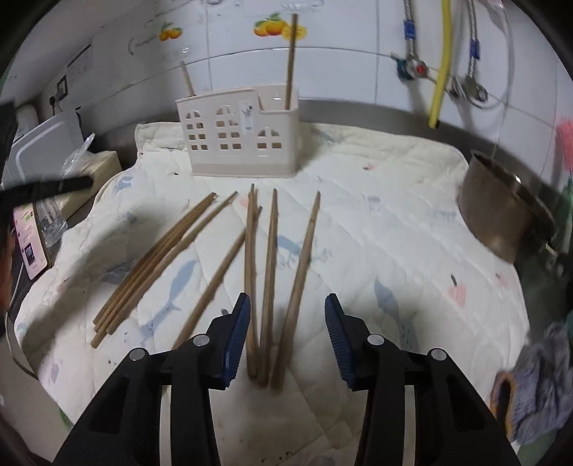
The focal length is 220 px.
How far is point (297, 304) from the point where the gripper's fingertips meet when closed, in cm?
4.5

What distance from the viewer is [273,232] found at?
0.235m

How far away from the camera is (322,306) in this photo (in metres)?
0.171

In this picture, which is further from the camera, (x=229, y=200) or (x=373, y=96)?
(x=373, y=96)

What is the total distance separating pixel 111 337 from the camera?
0.463 ft

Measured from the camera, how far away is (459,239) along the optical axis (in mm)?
222

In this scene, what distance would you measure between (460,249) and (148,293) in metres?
0.354

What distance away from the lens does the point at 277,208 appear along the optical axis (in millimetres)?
269

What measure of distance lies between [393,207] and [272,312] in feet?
0.704

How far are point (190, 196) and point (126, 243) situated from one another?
0.121 m

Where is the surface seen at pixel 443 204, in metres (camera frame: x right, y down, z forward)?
(0.252, -0.062, 0.281)

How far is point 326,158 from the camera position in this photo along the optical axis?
378mm

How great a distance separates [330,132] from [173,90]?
0.368 meters

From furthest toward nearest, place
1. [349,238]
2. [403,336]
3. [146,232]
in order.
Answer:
[146,232] → [349,238] → [403,336]

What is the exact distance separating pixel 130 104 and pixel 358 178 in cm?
59.2

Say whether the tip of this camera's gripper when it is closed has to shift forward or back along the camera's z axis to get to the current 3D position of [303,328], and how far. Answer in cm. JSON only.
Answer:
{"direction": "forward", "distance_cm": 2.8}

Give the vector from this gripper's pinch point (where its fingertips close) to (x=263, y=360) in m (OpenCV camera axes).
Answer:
(-0.017, 0.045, 0.009)

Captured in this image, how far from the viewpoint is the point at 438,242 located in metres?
0.221

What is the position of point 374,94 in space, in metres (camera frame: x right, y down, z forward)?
(0.169, -0.285, 0.324)

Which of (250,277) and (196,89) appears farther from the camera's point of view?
(196,89)

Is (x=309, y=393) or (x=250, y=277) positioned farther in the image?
(x=250, y=277)

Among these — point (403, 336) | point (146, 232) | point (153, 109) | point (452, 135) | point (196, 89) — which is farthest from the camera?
point (153, 109)

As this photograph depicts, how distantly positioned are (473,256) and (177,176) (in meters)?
0.483

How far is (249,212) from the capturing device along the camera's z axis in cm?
25.9

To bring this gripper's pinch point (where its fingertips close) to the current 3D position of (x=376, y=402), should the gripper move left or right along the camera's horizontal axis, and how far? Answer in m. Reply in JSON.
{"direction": "right", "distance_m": 0.025}

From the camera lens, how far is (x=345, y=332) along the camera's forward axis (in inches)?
3.31

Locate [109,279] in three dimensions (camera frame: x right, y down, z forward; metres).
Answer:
(-0.204, 0.040, 0.192)
